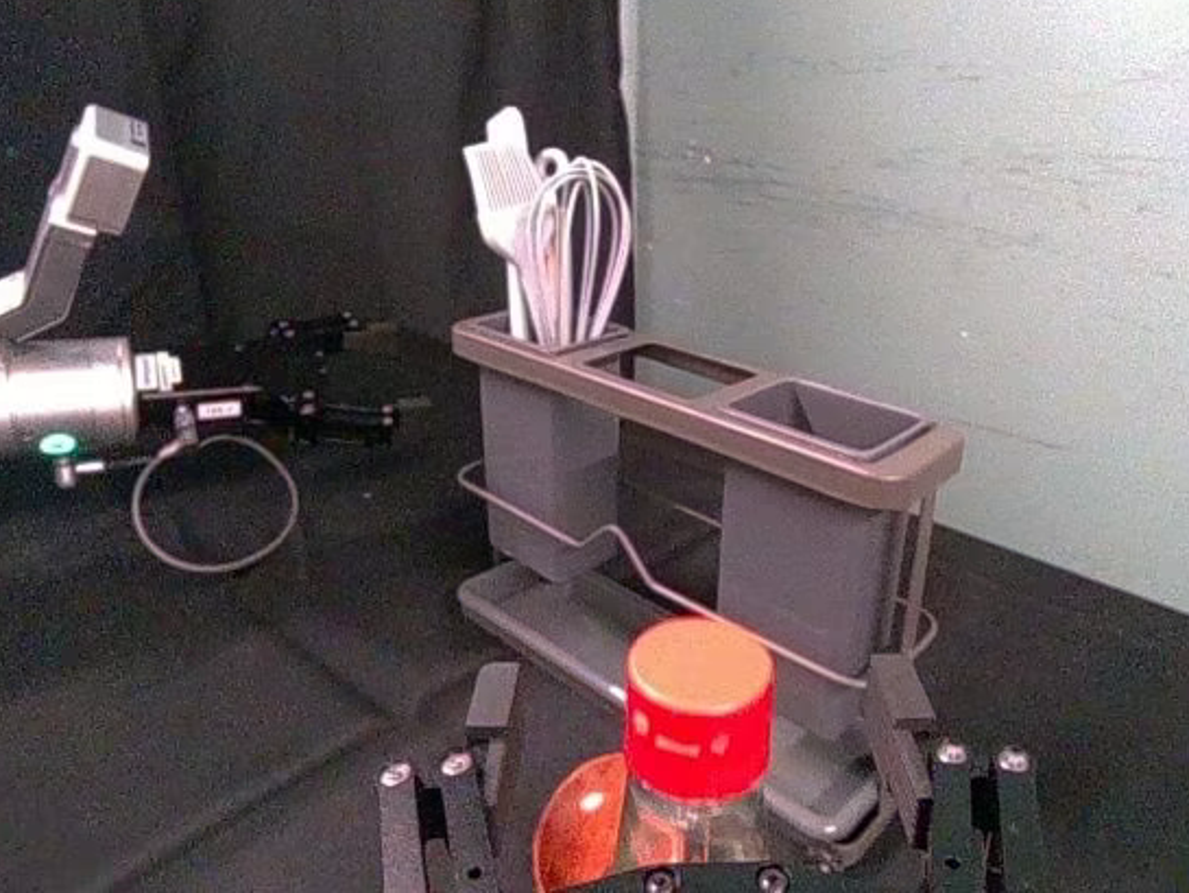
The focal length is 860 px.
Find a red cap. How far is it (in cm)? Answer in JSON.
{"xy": [697, 673], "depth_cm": 16.2}
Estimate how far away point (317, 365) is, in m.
0.49
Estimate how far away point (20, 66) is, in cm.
71.0
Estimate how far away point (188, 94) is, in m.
0.80
